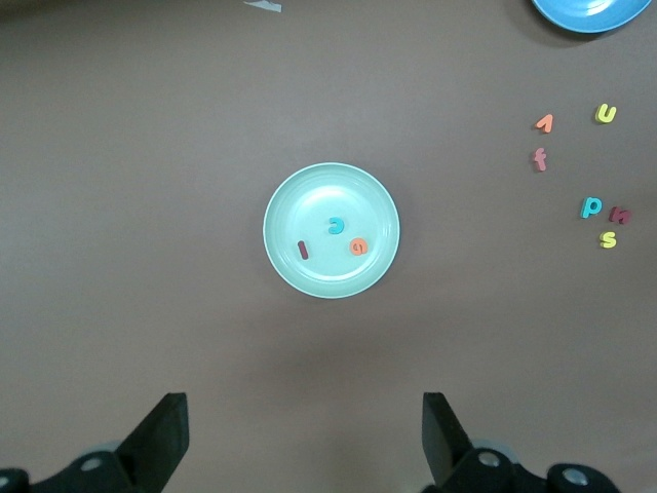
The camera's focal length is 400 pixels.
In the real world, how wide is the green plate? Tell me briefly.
The width of the green plate is 0.20m.
